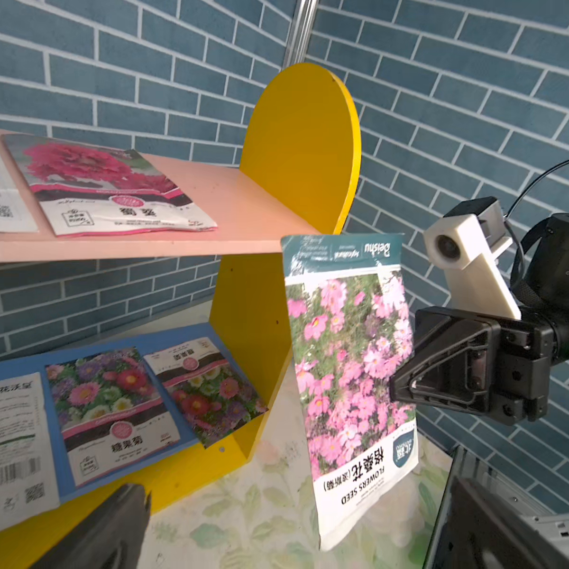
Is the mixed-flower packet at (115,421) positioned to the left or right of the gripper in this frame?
Left
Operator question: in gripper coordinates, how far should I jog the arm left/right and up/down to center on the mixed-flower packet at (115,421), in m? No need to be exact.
Left: 0.22 m; down: 0.21 m
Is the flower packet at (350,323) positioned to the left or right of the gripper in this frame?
Right
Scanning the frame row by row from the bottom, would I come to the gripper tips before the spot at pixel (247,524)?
No
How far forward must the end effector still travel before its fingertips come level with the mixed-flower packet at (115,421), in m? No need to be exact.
0.23 m
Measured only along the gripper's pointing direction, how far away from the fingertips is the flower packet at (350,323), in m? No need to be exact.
0.11 m
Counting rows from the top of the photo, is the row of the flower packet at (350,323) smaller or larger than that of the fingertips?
Smaller
